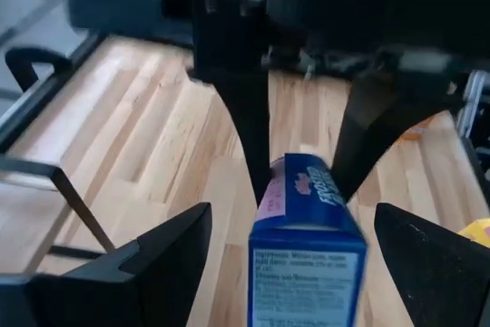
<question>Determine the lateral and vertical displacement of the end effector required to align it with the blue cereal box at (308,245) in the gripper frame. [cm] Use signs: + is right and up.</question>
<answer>(+0.3, -0.4)</answer>
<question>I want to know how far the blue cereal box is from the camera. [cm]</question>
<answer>10.0</answer>
